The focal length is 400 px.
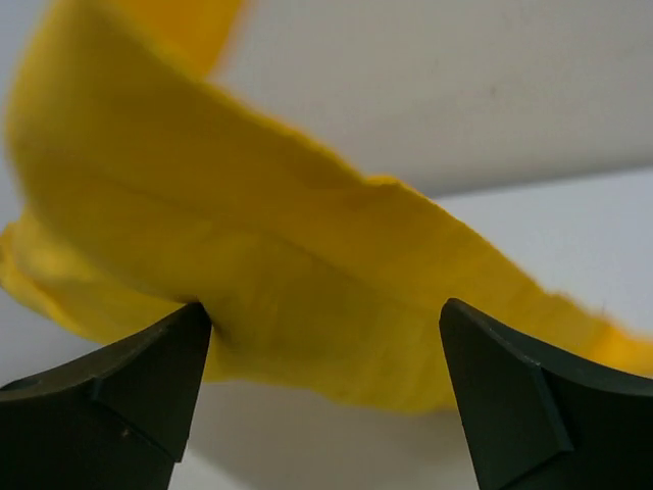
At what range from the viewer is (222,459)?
440mm

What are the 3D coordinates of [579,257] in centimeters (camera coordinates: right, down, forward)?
(26.0, 1.1, 41.7)

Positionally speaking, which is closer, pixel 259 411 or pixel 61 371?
pixel 61 371

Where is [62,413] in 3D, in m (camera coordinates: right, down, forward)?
(-0.045, 0.028, 0.066)

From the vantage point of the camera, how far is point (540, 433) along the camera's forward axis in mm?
80

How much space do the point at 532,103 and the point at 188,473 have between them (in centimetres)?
59.1

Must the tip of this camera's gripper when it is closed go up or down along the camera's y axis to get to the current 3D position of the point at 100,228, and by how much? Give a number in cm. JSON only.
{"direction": "up", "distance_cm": 3.0}

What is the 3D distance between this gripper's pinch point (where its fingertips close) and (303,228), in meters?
0.032

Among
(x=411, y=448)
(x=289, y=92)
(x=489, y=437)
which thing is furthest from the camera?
(x=289, y=92)

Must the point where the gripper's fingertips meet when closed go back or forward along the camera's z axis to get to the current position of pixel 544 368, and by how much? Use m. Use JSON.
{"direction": "back", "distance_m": 0.067}

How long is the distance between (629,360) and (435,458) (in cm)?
16.7

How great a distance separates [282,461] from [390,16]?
0.535 meters

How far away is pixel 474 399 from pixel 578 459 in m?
0.049

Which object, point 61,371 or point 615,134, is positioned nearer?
point 61,371

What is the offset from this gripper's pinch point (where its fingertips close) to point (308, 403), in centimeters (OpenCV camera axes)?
(-2.3, 15.0, 29.6)

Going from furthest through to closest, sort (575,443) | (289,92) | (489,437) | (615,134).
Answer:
(289,92), (615,134), (489,437), (575,443)

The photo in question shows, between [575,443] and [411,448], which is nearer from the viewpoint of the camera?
[575,443]

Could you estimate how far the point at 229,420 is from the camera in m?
0.483

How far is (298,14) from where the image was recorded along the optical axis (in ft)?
1.861

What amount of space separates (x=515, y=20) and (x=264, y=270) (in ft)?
1.493

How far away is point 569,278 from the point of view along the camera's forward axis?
0.403m

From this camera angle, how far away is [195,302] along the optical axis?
0.453 ft

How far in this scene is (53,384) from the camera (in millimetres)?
74

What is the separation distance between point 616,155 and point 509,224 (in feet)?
0.476

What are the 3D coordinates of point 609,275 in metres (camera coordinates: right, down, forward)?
(0.269, 0.027, 0.384)

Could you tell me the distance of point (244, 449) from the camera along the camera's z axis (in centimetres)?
43.8

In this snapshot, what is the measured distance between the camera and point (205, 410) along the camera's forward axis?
0.511 meters
